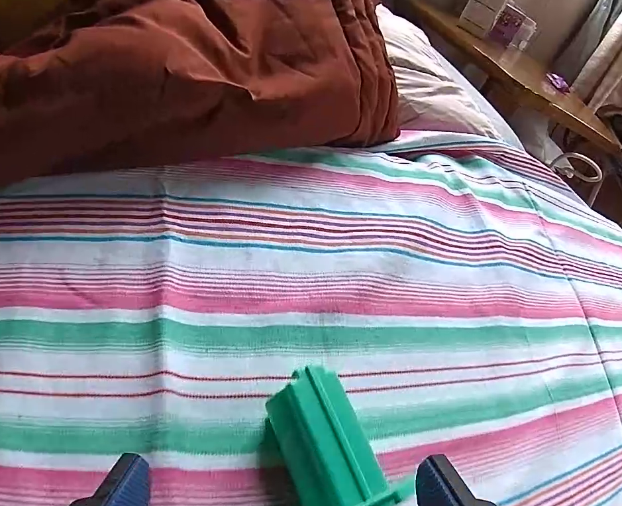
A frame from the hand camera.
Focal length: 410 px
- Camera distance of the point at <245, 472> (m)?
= 0.139
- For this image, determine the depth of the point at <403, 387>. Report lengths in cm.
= 18.8
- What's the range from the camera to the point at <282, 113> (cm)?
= 24.3
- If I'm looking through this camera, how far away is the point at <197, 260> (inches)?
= 7.6
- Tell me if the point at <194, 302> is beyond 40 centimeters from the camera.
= no
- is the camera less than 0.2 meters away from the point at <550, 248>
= no
